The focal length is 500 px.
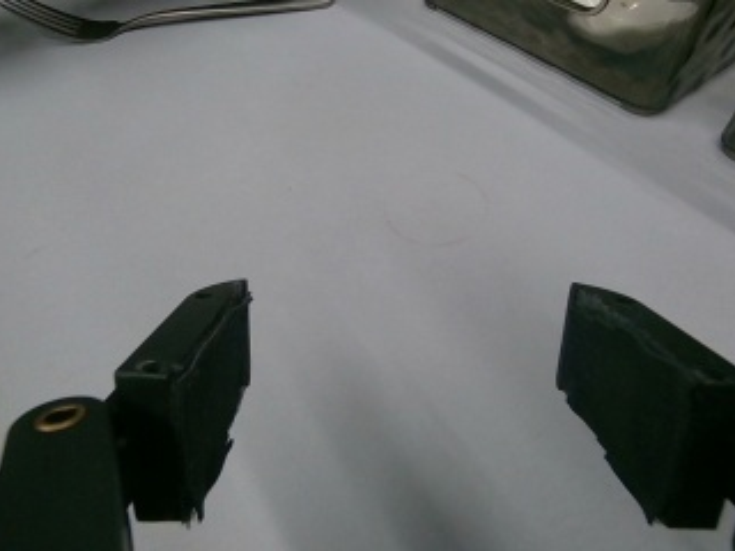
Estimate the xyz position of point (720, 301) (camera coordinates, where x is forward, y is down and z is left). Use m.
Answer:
(0.156, 0.008, -0.109)

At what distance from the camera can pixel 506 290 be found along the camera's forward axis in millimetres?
167

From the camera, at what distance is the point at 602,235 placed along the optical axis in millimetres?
176

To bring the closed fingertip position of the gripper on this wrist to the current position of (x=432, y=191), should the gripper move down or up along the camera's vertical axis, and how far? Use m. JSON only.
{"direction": "up", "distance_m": 0.039}

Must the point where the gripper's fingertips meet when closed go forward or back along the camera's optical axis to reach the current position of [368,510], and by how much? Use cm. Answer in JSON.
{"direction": "forward", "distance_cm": 1.9}

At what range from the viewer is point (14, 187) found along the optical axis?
228 mm

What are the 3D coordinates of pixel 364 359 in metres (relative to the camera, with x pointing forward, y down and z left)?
(0.158, 0.026, 0.001)

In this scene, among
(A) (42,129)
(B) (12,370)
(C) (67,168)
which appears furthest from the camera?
(A) (42,129)

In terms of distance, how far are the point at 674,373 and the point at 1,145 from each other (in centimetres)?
30.0

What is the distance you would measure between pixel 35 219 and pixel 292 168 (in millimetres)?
115

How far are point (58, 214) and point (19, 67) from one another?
0.145m

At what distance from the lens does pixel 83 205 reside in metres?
0.215

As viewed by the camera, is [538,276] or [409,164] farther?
[409,164]

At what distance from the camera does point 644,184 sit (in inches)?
7.38

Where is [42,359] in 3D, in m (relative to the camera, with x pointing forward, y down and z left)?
(0.170, 0.029, 0.113)

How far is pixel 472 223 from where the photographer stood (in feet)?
0.608

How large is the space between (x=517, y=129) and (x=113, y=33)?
25.1 cm

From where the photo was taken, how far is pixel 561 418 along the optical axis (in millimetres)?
140

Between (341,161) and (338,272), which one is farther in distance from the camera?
(341,161)

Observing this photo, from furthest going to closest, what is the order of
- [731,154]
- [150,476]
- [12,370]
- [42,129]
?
[42,129], [731,154], [12,370], [150,476]

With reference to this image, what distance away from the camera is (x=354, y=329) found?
0.164 m

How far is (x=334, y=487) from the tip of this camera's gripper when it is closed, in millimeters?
58

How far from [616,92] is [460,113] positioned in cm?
6.5

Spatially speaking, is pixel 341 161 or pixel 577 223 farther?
pixel 341 161

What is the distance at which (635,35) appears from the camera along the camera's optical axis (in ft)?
0.632

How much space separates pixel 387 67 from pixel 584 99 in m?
0.095

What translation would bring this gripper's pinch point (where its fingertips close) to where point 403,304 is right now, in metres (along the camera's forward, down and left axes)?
(0.055, 0.003, -0.006)
